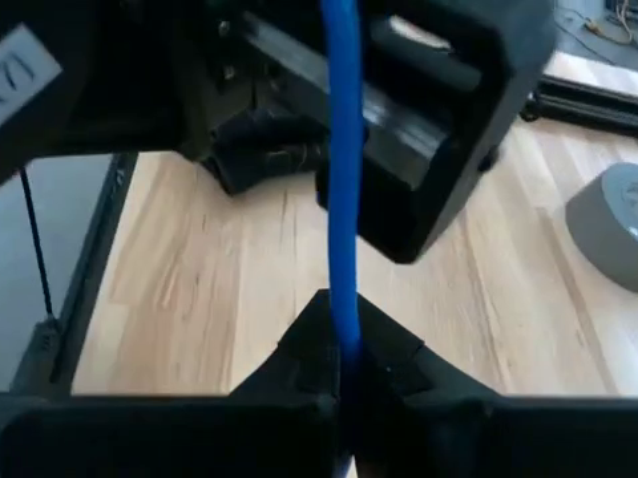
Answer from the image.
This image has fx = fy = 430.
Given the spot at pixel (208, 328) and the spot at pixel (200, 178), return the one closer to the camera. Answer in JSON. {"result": "spot at pixel (208, 328)"}
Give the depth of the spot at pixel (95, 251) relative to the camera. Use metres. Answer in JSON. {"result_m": 0.311}
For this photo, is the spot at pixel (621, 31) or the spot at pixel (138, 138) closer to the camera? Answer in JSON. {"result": "spot at pixel (138, 138)"}
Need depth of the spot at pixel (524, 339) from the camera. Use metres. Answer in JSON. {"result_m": 0.375}
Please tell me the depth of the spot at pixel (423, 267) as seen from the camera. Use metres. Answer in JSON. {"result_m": 0.390}
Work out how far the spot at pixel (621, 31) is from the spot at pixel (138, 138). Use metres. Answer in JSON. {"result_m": 3.875}
